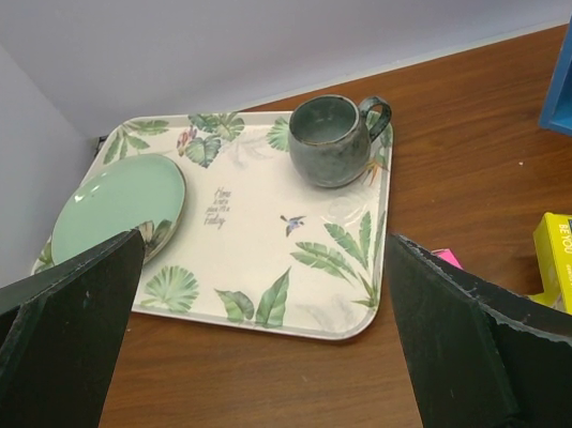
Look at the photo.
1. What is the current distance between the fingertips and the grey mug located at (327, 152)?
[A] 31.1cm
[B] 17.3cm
A
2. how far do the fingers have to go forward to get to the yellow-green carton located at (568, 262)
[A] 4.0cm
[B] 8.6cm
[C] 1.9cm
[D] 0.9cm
B
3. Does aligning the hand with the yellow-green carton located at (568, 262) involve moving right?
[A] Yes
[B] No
A
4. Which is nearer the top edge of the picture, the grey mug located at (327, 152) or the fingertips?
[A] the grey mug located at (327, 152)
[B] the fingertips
A
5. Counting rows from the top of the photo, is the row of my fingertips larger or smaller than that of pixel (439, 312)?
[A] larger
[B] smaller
B
